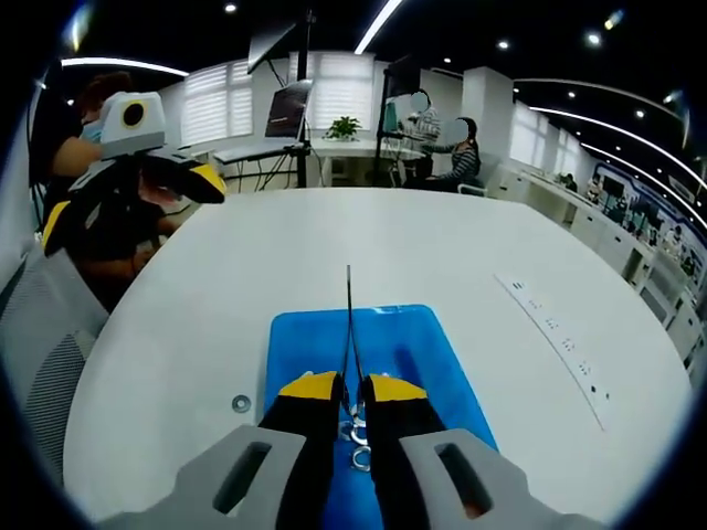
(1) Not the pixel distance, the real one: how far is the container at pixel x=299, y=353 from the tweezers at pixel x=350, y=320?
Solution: 4.9 centimeters
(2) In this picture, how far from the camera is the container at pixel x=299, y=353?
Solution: 16.9 centimeters
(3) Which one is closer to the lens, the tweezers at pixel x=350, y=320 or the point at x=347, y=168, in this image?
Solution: the tweezers at pixel x=350, y=320
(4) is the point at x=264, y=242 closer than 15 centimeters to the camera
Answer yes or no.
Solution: no
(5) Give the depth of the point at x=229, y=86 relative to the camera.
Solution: 269.3 centimeters
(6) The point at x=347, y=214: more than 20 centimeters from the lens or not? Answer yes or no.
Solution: yes
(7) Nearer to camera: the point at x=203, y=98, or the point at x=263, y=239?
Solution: the point at x=263, y=239
